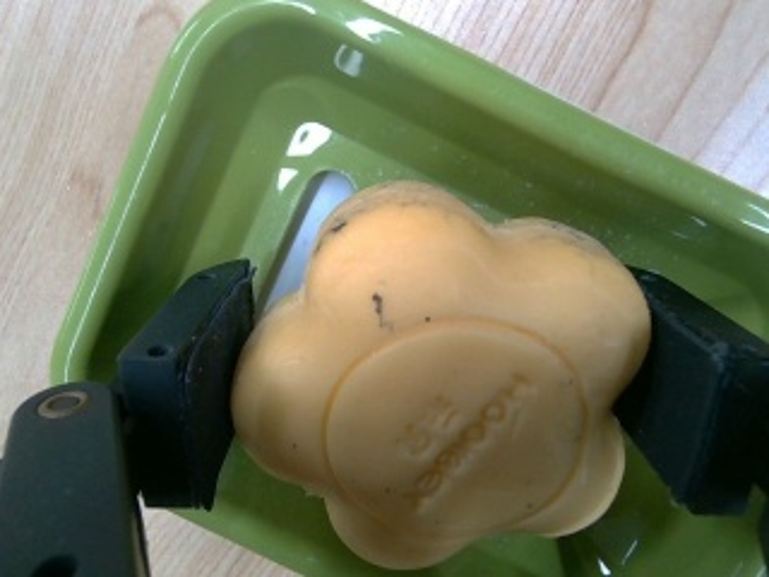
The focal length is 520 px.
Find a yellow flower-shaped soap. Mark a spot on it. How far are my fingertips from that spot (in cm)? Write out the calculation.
Where the fingertips would meet: at (414, 298), depth ≈ 11.2 cm
Yellow flower-shaped soap: at (436, 369), depth ≈ 6.1 cm
Ahead = object depth − fingertip depth = 6.1 − 11.2 = -5.1 cm
Right of the fingertips ≈ -0.2 cm
Down from the fingertips ≈ 0.7 cm
Distance = √(ahead² + right² + down²) = √((-5.1)² + (-0.2)² + 0.7²) = 5.2 cm
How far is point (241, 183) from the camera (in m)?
0.104
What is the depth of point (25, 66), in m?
0.118
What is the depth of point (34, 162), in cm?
12.1
